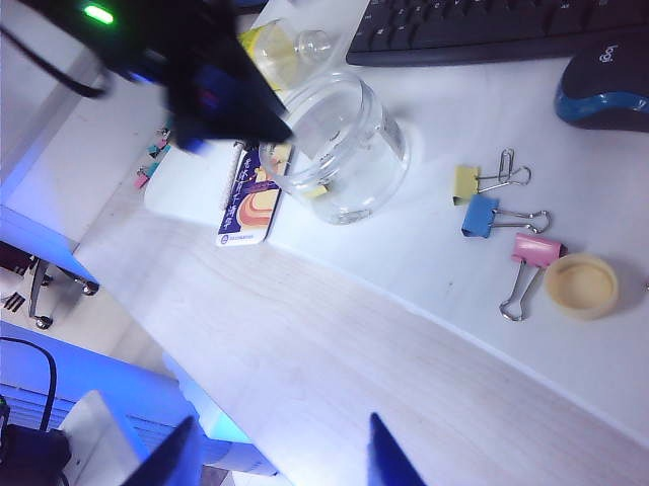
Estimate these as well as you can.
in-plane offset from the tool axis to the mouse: 0.153 m to the right / 0.020 m up
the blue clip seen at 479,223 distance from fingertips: 0.222 m
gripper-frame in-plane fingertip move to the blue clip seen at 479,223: 0.098 m to the right / 0.059 m down
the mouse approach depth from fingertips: 0.199 m
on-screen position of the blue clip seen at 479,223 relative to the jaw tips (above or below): above
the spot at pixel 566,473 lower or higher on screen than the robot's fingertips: lower
